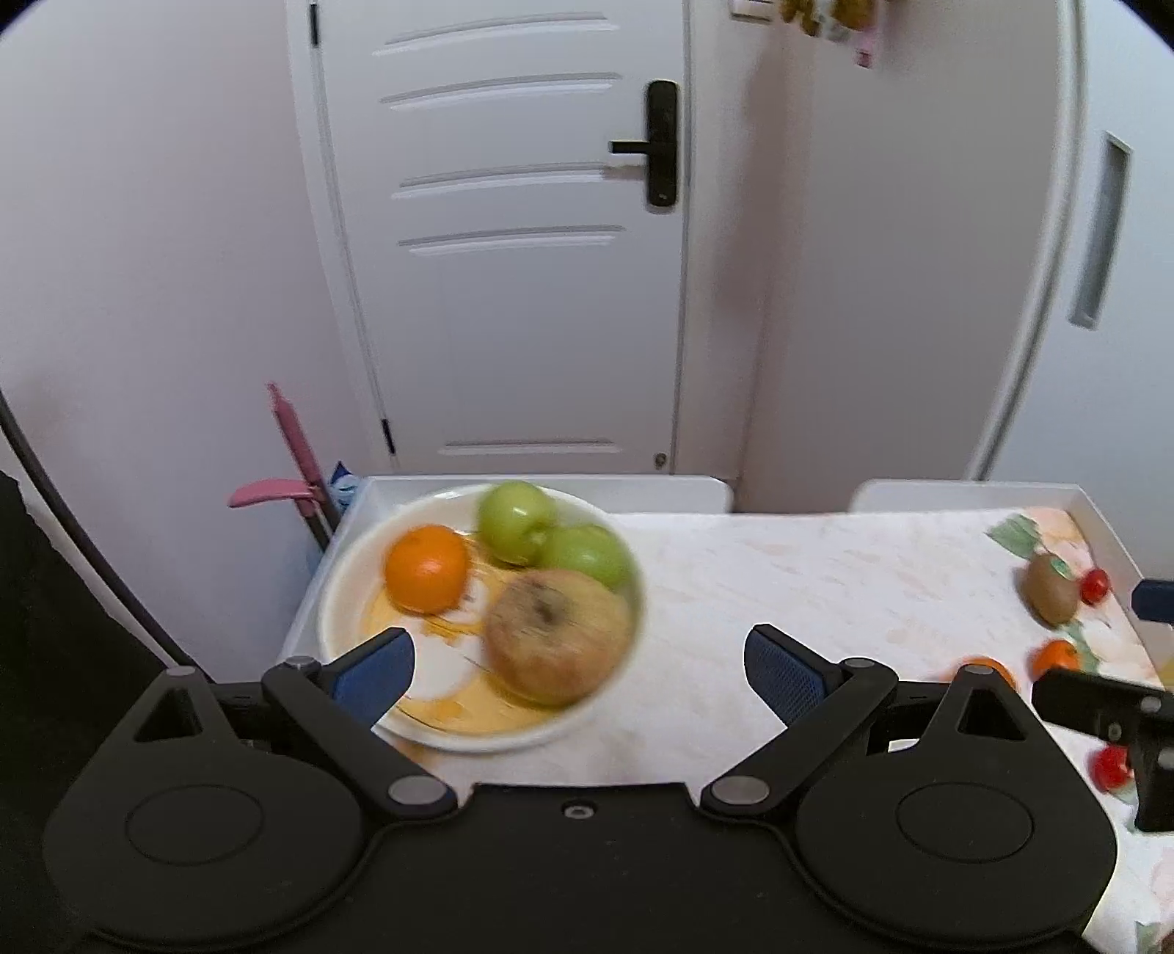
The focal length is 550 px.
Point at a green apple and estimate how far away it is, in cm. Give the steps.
Location: (515, 514)
Edges: (492, 555), (534, 485)
Apparent size = √((534 − 492)² + (555 − 485)²) = 82 px
Actual size ≈ 5.2 cm
Depth = focal length × actual size ÷ apparent size = 550 × 5.2 ÷ 82 = 34.9 cm
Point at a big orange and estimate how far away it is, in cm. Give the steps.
Location: (425, 568)
Edges: (419, 613), (434, 525)
Apparent size = √((434 − 419)² + (613 − 525)²) = 89 px
Actual size ≈ 5.5 cm
Depth = focal length × actual size ÷ apparent size = 550 × 5.5 ÷ 89 = 34.0 cm
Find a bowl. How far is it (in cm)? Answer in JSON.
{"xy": [352, 588], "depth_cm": 32.5}
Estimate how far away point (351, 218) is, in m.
1.016
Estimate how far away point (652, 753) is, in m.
0.269
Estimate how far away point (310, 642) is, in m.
0.284
